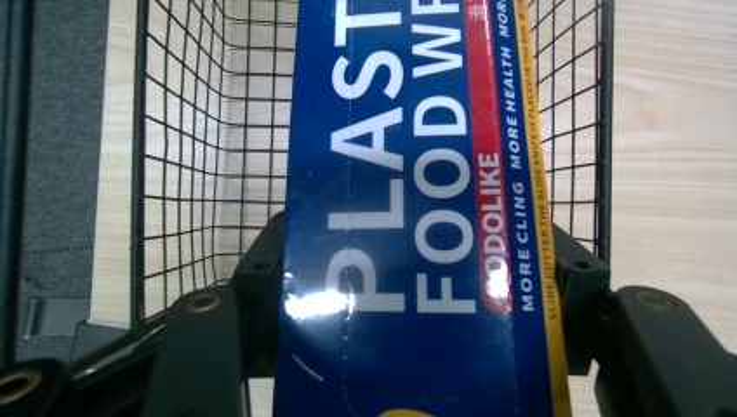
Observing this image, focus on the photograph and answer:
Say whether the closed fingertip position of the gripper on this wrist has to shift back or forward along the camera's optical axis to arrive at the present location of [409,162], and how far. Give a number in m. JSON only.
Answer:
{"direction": "back", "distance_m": 0.041}

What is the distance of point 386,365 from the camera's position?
65 millimetres

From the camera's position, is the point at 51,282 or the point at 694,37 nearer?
the point at 694,37

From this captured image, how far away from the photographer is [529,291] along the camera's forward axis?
6.6cm

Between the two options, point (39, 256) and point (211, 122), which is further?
point (39, 256)

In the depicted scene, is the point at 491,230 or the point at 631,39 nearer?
the point at 491,230

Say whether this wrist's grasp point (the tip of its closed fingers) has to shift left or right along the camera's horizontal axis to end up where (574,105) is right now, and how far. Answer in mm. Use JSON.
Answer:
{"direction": "right", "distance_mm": 92}

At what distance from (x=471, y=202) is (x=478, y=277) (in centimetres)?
1.4

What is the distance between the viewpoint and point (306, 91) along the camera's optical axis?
76 millimetres

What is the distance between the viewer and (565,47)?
20.4 cm

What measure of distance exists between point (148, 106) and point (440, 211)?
0.586 feet

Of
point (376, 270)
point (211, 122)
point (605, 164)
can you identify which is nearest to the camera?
point (376, 270)

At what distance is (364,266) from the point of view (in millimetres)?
69

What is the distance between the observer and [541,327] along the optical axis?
0.212ft

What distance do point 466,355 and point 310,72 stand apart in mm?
62

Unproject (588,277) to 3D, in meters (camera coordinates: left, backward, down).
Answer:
(-0.042, -0.072, 0.013)

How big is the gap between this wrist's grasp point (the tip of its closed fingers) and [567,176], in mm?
135

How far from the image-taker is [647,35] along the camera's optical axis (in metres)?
0.208

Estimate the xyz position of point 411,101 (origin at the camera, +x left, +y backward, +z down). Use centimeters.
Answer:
(-0.8, -7.5, -2.1)

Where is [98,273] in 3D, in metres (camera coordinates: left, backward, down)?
(0.137, -0.190, 0.033)

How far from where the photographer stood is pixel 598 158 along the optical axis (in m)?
0.123

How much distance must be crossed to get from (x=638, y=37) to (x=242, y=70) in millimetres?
216

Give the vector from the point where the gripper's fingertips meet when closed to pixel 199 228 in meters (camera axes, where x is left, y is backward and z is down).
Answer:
(0.096, -0.078, 0.003)

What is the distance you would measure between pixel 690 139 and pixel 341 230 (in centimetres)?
23.6

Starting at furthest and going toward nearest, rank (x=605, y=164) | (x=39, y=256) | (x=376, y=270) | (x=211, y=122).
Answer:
(x=39, y=256) > (x=211, y=122) > (x=605, y=164) > (x=376, y=270)

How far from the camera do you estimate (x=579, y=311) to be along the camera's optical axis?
0.244 ft
